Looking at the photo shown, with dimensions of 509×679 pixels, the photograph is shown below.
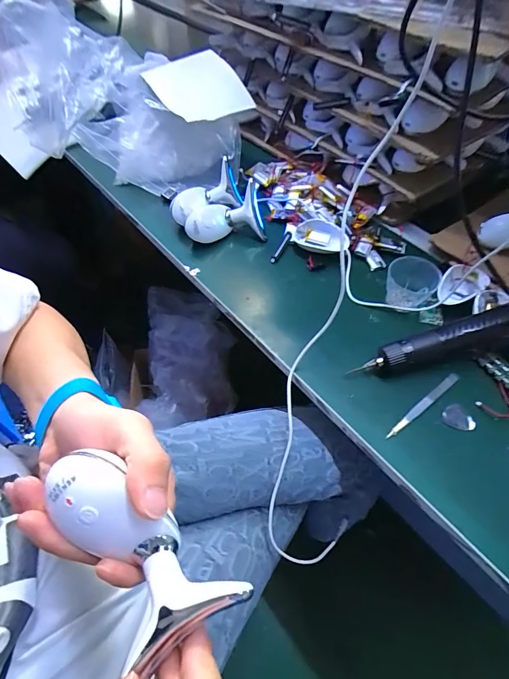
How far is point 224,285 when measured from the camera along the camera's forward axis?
0.644 m

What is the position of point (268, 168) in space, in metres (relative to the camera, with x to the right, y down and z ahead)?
(0.024, -0.292, 0.654)

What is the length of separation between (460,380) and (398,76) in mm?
408

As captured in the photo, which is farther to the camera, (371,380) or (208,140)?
(208,140)

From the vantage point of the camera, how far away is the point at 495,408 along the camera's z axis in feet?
1.319

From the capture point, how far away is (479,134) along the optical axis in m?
0.536

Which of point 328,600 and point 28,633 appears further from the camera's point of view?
point 328,600

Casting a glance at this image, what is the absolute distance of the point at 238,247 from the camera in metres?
0.595

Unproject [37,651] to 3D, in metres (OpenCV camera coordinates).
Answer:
(-0.184, 0.264, 0.282)

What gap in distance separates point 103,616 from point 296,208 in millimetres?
561

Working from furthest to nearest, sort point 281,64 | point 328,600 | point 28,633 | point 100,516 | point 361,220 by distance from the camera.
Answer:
point 328,600 > point 281,64 > point 361,220 > point 28,633 > point 100,516

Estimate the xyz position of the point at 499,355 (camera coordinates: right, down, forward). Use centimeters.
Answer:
(28.8, 2.1, 42.8)

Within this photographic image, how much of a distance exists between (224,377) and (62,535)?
2.331 ft

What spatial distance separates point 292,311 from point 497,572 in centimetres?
41.5

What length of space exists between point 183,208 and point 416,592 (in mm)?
1128

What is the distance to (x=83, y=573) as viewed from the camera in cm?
31.9

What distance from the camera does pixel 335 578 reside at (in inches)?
40.40

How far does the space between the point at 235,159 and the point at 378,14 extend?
0.264m

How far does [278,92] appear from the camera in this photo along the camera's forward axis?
66.8 cm

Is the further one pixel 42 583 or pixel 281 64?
pixel 281 64

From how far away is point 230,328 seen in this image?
867 mm

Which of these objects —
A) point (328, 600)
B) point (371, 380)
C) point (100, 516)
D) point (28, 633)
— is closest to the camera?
point (100, 516)

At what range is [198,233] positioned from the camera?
54.3 centimetres
